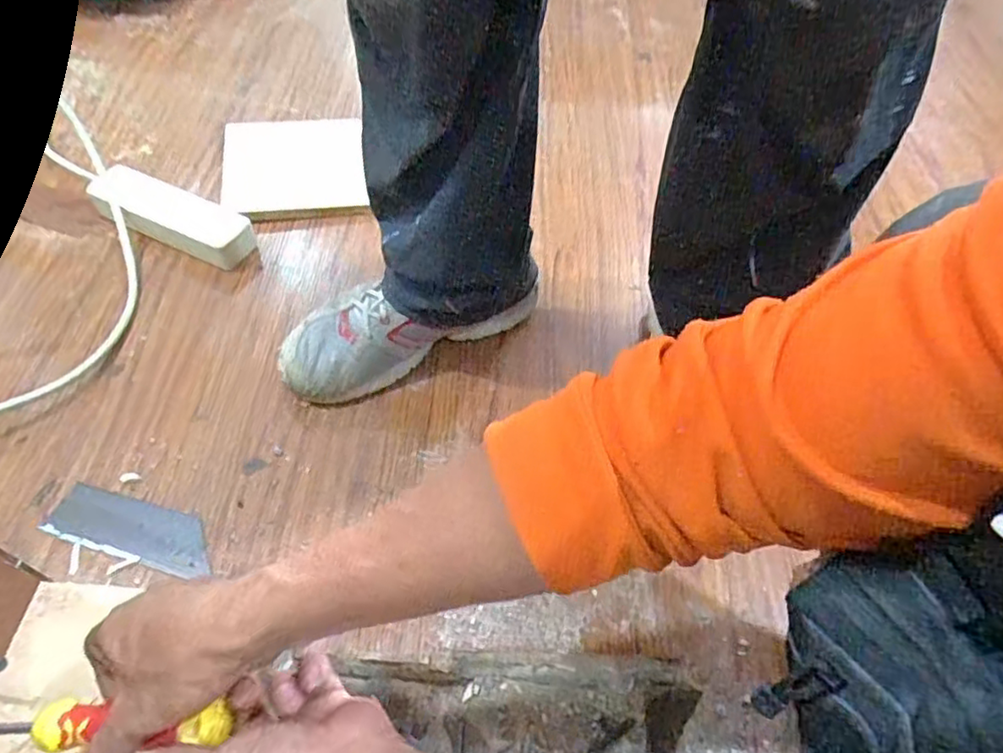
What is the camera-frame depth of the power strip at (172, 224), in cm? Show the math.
Edge pixels: (89, 181), (251, 253)
Real size across the line of sight ≈ 20.5 cm
Size in pixels = √((251 − 89)² + (253 − 181)²) = 177 px
Focal length ≈ 640 px
Depth = focal length × real size ÷ size in pixels = 640 × 20.5 ÷ 177 = 74.1 cm
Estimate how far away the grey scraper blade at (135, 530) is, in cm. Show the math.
Edge pixels: (47, 516), (210, 568)
Real size across the line of sight ≈ 15.1 cm
Size in pixels = √((210 − 47)² + (568 − 516)²) = 171 px
Depth = focal length × real size ÷ size in pixels = 640 × 15.1 ÷ 171 = 56.5 cm
